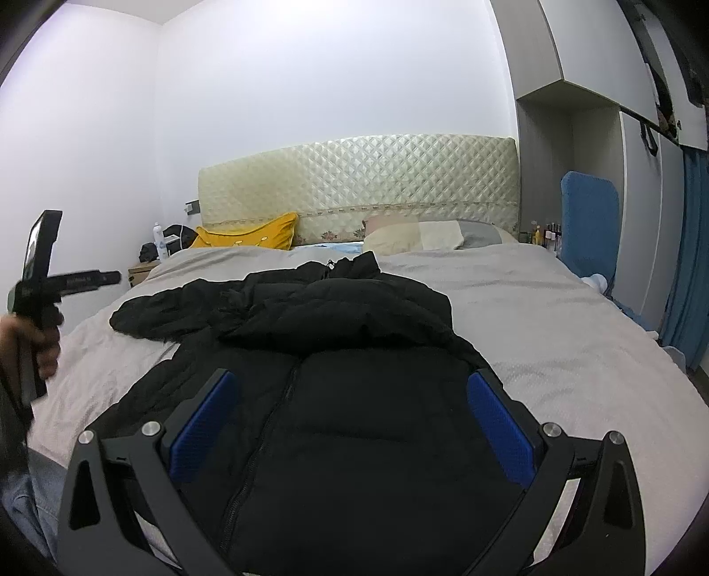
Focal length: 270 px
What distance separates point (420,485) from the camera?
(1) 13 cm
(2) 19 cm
(2)

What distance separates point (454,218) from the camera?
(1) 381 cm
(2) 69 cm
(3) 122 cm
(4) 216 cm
(3)

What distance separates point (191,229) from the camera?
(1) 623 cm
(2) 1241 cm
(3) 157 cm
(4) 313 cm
(3)

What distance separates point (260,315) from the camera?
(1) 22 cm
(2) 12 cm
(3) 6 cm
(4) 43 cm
(4)

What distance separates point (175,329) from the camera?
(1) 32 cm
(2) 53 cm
(2)

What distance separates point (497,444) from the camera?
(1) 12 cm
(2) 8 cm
(2)

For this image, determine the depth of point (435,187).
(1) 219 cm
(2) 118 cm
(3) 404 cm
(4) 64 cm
(2)

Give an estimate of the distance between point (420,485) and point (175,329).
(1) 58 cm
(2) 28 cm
(1)

